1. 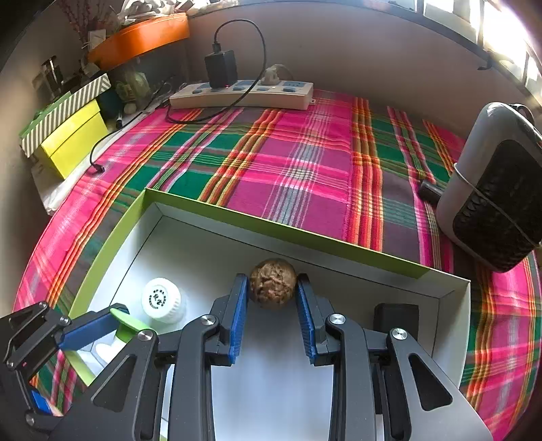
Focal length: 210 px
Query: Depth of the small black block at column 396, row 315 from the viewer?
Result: 0.093 meters
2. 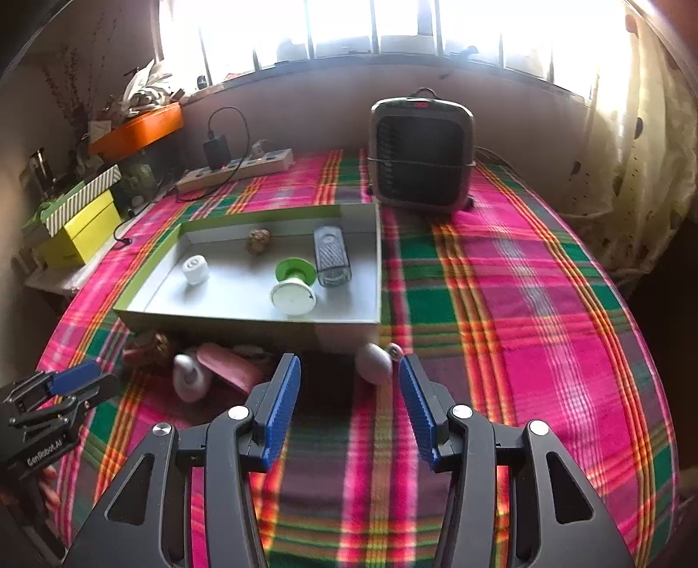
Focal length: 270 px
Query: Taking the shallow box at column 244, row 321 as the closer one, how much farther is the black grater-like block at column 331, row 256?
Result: 0.057 meters
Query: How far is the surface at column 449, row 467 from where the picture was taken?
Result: 0.062 meters
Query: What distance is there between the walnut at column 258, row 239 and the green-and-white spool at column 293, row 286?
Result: 0.089 meters
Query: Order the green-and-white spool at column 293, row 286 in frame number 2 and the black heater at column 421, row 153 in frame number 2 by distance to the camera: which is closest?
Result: The green-and-white spool
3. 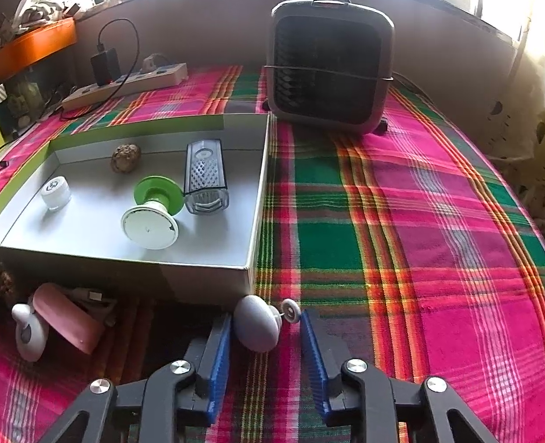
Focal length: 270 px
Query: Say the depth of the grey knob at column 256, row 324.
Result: 0.104 meters
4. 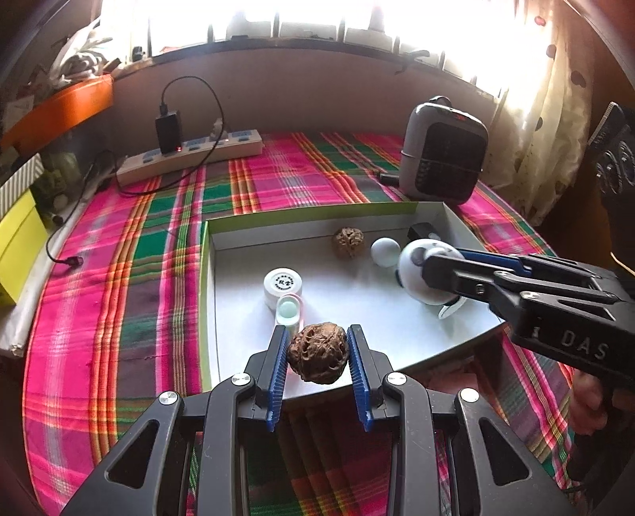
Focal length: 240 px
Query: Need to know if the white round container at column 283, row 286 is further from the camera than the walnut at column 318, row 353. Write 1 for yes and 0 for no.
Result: 1
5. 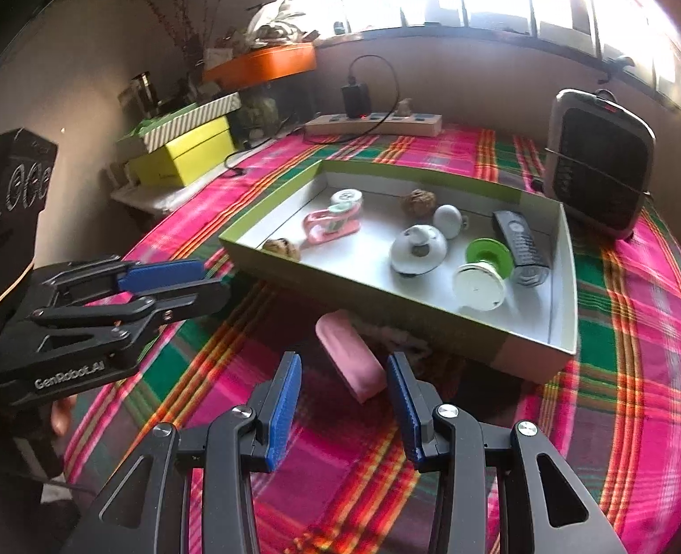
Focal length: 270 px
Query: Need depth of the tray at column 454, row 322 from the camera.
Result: 0.117 meters
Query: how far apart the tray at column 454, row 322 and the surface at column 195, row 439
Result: 0.115 meters
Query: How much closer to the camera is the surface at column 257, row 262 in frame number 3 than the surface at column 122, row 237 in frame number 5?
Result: 0.737 meters
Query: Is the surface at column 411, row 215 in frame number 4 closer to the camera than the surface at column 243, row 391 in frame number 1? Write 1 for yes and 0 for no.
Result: 0
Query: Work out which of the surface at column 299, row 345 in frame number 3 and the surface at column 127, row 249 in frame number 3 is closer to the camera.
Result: The surface at column 299, row 345 in frame number 3
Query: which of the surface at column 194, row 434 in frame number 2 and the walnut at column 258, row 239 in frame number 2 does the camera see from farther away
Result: The walnut at column 258, row 239 in frame number 2
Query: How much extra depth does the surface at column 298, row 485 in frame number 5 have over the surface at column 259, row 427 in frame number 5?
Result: 0.031 meters
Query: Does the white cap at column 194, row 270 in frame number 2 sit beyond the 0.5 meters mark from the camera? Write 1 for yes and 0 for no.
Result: 0
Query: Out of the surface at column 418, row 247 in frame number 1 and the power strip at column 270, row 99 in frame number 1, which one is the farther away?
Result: The power strip at column 270, row 99 in frame number 1
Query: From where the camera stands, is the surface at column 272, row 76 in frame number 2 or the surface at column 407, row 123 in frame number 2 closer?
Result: The surface at column 407, row 123 in frame number 2
